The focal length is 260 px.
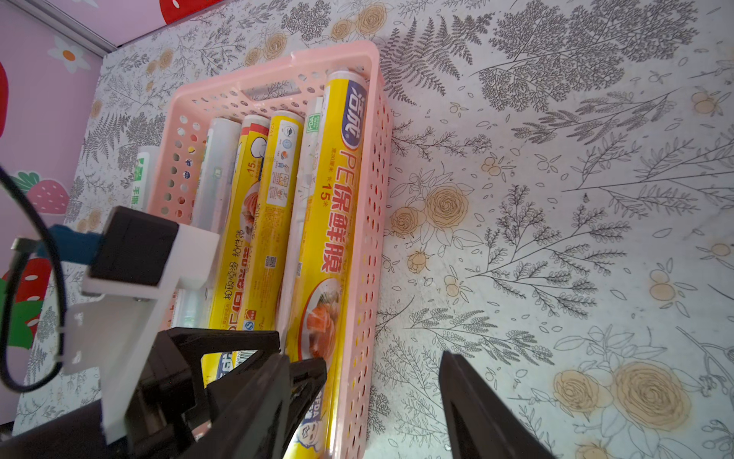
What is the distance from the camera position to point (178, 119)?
30.6cm

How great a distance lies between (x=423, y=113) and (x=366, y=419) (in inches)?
11.09

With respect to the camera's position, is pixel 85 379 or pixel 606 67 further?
pixel 85 379

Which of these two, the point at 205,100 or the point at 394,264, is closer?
the point at 394,264

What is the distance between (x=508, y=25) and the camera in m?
0.255

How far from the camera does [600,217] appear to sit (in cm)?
20.2

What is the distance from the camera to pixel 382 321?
248 millimetres

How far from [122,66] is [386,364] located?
29.05 inches

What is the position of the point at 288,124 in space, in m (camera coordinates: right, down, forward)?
(-0.082, -0.105, 0.289)

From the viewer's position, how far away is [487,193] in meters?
0.235

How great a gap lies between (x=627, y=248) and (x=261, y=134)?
35.8 cm

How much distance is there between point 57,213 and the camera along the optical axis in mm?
528

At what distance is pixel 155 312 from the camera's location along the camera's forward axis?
0.420 feet

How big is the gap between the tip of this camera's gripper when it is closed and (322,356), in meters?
0.117

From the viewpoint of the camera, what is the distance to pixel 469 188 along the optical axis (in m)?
0.241

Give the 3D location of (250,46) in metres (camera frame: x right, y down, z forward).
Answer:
(-0.172, -0.258, 0.397)

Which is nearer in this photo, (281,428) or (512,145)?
(281,428)

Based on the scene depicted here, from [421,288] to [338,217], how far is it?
0.100 m

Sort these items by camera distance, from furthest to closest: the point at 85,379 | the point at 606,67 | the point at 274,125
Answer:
the point at 85,379
the point at 274,125
the point at 606,67

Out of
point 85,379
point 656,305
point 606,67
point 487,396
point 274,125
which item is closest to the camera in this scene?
point 487,396

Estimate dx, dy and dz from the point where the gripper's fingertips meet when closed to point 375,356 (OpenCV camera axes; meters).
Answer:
(0.013, 0.065, 0.150)

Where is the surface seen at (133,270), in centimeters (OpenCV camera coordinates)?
(-11.0, 2.0, 12.4)

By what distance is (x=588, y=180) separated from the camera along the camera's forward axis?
0.209 meters

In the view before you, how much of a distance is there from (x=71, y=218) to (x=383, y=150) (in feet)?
2.135

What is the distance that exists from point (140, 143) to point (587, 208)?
646 millimetres

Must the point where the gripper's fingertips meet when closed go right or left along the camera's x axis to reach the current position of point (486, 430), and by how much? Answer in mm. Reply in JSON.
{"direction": "right", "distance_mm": 29}

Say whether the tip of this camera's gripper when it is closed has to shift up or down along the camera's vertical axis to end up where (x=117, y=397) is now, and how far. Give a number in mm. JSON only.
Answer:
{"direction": "down", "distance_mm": 25}
